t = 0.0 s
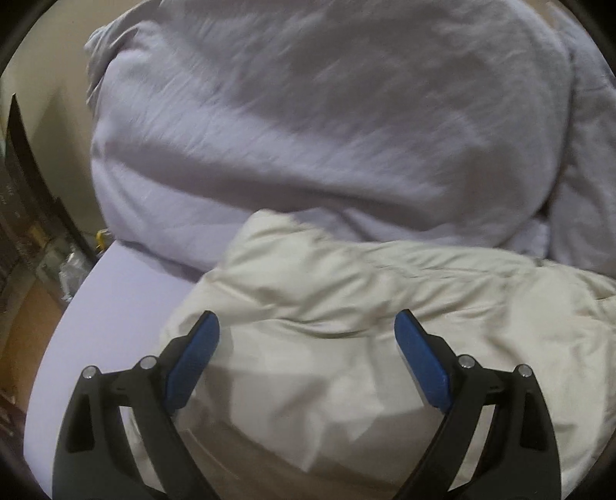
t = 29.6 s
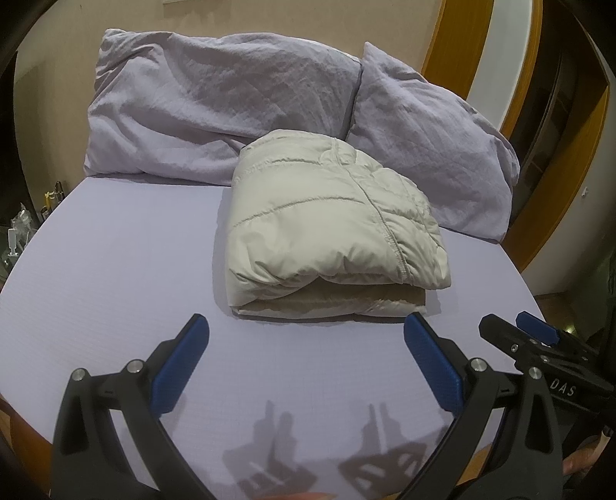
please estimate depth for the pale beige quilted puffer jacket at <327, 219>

~9.0 inches

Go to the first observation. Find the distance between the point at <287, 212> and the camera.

~5.6 inches

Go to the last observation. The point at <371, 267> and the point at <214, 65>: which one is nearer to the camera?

the point at <371, 267>

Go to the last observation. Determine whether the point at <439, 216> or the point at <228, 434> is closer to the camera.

the point at <228, 434>

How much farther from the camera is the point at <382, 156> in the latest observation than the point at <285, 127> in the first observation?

13.0 inches

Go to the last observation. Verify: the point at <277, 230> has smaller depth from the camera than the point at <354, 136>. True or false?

true

